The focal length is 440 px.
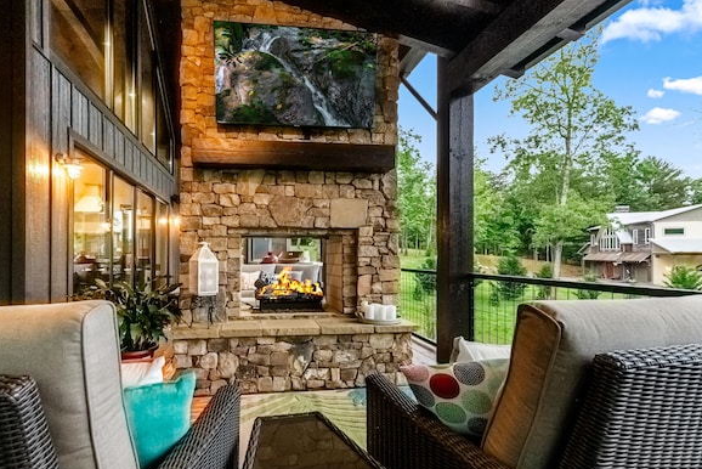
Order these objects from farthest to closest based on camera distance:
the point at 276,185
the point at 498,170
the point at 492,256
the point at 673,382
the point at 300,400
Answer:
the point at 498,170, the point at 492,256, the point at 276,185, the point at 300,400, the point at 673,382

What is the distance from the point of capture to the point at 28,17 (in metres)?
2.39

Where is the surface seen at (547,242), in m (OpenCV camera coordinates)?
(2.03, 0.08, 4.60)

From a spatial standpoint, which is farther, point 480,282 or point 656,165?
point 656,165

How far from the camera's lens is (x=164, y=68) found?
22.1 ft

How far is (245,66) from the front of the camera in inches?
162

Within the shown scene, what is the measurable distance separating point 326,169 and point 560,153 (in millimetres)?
3101

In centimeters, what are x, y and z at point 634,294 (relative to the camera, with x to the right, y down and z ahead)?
(147, 31, 230)

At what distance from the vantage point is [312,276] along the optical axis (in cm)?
581

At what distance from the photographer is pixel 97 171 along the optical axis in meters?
3.45

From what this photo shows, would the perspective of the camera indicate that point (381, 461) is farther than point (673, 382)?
Yes

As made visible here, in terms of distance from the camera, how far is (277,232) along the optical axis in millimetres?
4358

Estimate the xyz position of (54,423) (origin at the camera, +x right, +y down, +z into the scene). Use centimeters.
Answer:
(-55, 35, 79)

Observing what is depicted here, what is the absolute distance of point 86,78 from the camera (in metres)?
3.24

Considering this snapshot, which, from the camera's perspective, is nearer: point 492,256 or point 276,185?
point 276,185

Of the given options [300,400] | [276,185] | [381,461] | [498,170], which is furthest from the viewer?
[498,170]

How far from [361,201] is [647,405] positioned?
3.57 m

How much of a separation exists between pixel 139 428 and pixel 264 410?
235cm

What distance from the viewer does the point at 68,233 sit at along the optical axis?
9.45 ft

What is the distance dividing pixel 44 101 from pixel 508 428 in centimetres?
288

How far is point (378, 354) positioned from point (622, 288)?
2206 mm

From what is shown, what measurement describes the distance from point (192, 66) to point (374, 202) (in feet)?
7.05

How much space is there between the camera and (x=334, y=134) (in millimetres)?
4351
